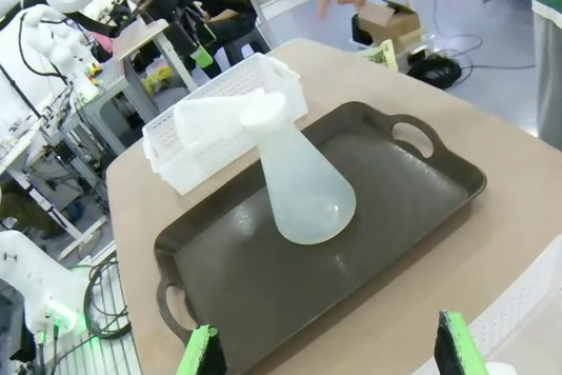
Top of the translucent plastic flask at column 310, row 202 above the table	7.1 in
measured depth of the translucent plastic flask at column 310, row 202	16.0 in
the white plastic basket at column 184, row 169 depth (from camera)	23.2 in
